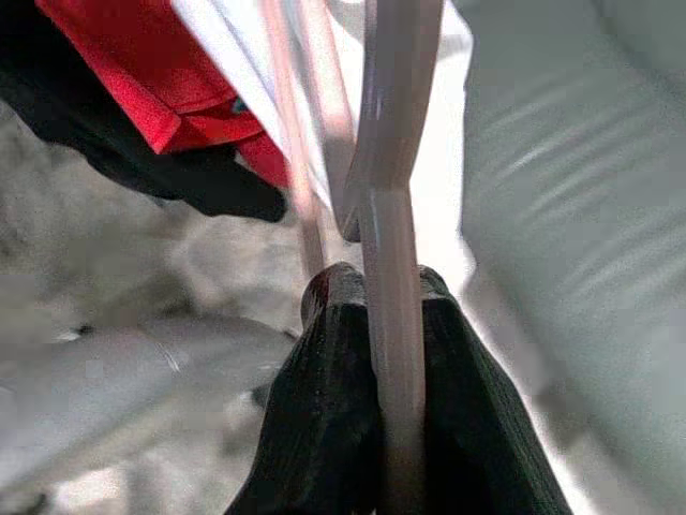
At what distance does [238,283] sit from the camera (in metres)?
0.926

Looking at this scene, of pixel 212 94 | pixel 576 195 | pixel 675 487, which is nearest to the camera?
pixel 675 487

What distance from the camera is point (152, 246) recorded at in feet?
3.508

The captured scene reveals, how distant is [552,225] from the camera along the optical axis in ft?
1.214

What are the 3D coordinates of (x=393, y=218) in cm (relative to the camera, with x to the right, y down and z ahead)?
(0.7, -0.5, 5.6)

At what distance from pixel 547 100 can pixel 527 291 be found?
0.180m

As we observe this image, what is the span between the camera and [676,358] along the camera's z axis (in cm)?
30.4

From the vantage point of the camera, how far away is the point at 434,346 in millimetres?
63

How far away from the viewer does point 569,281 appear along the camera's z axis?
35.7 centimetres

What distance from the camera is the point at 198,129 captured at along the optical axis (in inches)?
20.38

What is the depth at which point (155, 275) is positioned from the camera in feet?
3.369

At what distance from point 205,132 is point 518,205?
37.1cm

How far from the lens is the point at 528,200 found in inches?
15.14

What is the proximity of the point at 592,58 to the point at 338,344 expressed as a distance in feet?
1.531

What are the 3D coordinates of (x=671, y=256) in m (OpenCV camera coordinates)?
(0.249, 0.002, 0.323)

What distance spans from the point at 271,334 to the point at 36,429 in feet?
0.788

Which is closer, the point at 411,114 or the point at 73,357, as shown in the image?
the point at 411,114

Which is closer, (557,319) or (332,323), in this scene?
(332,323)

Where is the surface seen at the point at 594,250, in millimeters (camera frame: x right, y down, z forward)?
(206, -3, 349)

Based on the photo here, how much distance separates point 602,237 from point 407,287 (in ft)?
1.172

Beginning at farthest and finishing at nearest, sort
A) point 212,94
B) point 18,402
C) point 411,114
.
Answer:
point 212,94, point 18,402, point 411,114
